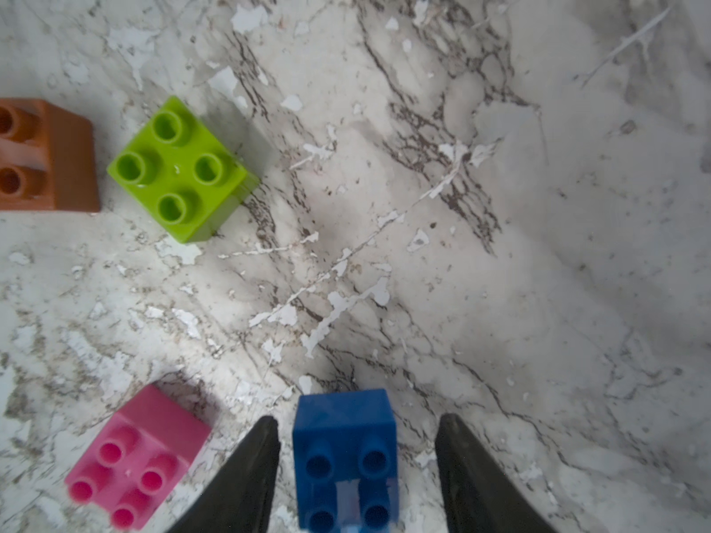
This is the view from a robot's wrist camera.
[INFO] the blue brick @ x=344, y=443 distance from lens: 3.5 in
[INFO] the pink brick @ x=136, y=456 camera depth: 4.1 in
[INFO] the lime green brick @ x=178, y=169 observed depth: 3.8 in
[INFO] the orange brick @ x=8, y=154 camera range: 3.6 in
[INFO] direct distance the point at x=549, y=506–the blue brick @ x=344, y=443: 4.9 in
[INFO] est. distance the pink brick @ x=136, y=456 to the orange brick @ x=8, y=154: 4.0 in
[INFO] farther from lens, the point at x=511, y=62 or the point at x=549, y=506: The point at x=549, y=506
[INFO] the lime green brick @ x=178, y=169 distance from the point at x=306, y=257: 2.0 in
